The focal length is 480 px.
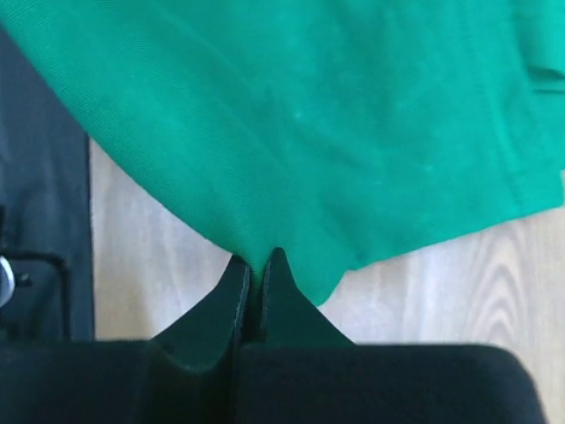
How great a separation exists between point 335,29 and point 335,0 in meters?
0.012

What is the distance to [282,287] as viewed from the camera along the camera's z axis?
11.0 centimetres

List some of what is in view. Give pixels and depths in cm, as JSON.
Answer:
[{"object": "green fabric", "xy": [289, 62], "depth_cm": 20.6}]

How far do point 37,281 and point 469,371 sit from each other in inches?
8.91

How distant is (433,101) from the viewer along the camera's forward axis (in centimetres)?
20.3

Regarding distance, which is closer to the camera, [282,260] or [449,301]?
[282,260]

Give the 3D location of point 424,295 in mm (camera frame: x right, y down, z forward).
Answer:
(65, 38, 219)

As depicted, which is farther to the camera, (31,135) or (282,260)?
(31,135)

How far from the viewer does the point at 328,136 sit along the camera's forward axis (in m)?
0.207

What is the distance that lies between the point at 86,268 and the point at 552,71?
0.223 m

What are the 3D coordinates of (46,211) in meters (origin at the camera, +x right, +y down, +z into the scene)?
(-0.106, 0.000, 0.212)

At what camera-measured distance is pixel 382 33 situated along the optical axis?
19.9cm

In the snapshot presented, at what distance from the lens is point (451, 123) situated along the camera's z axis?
204 mm

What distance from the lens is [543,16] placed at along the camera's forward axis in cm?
19.5

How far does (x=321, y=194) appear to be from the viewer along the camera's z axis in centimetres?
20.8

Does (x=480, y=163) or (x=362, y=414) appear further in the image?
(x=480, y=163)

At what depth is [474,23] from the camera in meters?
0.197

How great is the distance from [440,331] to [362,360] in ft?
0.672
